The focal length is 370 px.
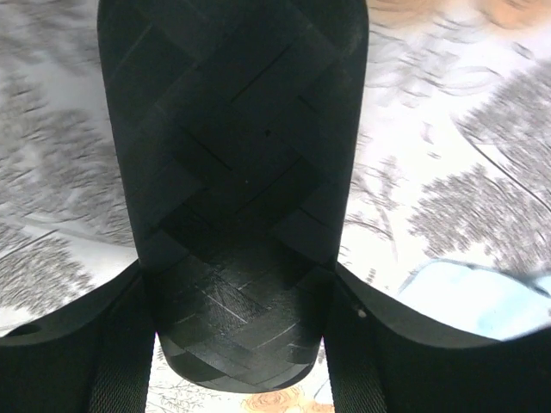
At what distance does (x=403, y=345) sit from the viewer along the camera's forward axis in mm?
64

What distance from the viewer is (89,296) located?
0.302ft

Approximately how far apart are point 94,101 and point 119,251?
6.1cm

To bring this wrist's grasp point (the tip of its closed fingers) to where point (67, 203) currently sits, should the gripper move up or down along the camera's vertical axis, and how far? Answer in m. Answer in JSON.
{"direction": "up", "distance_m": 0.021}

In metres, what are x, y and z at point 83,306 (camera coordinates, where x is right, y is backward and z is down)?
(-0.046, -0.085, 0.024)

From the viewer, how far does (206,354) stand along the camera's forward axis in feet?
0.38

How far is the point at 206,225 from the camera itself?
94 millimetres

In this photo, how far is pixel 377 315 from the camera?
0.280ft

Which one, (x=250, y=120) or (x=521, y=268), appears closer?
(x=250, y=120)

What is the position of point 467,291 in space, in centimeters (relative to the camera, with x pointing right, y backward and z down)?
(10.1, -20.2, 4.5)

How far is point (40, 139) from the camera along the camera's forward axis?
0.363ft

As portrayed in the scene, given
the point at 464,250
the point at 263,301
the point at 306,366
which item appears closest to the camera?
the point at 263,301

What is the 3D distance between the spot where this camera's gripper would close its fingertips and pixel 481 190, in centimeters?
10.4

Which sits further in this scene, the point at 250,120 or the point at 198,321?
the point at 198,321

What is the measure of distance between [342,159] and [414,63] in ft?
0.17

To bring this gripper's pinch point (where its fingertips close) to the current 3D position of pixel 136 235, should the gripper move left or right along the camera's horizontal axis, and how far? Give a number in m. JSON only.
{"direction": "left", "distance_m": 0.025}

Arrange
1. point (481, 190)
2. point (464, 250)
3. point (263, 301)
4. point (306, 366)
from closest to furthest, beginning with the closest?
point (263, 301), point (306, 366), point (481, 190), point (464, 250)

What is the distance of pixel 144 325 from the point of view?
0.10 m

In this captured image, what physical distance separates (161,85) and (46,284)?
0.11 metres

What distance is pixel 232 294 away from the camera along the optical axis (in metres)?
0.10

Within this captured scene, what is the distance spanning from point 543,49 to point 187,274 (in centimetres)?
13.5

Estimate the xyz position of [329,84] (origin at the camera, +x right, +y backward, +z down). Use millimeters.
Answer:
(11, -81, -26)

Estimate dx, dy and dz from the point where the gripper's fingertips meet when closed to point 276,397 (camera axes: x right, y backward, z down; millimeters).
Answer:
(14, -85, 101)

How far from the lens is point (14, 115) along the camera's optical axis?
105 mm

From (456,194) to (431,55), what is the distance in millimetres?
63
